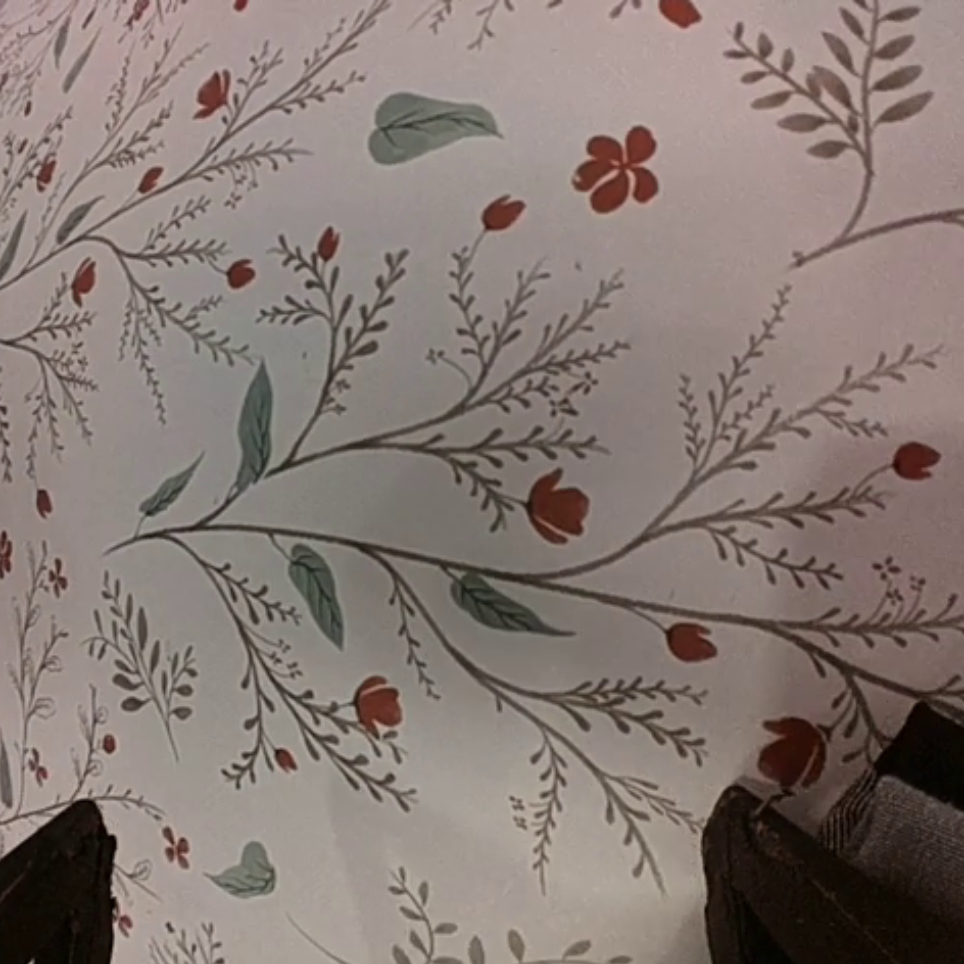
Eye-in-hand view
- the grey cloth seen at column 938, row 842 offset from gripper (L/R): 0.078 m right
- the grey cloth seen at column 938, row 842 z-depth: 0.072 m
